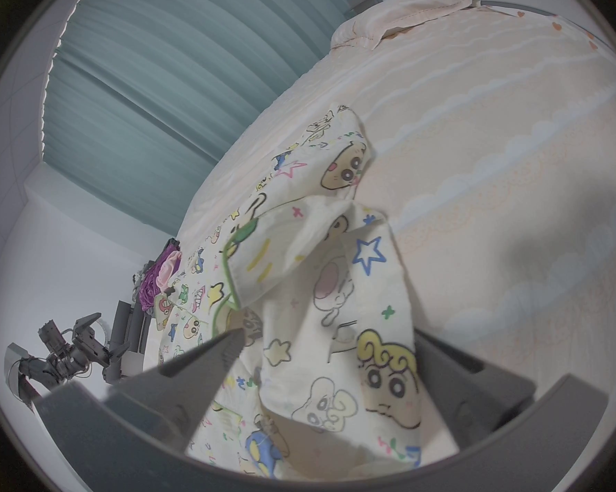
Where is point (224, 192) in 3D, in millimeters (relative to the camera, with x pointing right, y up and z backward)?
(-246, 154, -482)

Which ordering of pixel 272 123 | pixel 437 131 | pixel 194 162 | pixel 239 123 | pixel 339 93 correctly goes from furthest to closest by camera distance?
pixel 194 162 → pixel 239 123 → pixel 272 123 → pixel 339 93 → pixel 437 131

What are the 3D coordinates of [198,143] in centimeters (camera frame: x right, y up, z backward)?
(-99.0, 91.4, -131.6)

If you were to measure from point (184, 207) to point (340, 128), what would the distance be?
2.438m

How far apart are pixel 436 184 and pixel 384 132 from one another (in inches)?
3.61

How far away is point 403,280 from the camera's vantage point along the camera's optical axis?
8.6cm

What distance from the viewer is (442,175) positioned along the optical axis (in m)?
0.090

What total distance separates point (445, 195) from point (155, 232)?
3.054 m

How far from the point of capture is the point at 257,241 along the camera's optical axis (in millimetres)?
96

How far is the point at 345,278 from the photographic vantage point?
0.109 meters

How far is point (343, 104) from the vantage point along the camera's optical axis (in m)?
0.225

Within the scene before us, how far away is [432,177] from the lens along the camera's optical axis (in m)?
0.095

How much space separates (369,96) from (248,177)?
0.928ft

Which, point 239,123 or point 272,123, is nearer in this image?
point 272,123

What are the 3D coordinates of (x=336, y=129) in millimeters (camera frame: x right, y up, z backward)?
(32, 136, -184)

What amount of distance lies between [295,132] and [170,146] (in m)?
1.772

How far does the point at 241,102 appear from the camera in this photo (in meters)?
1.106

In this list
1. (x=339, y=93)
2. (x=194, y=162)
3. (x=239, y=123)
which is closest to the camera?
(x=339, y=93)

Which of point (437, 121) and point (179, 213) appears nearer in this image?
point (437, 121)

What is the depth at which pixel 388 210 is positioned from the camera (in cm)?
10.9

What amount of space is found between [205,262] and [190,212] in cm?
96.5

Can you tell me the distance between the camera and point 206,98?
1.015m

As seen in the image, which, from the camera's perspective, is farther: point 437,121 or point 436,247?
point 437,121
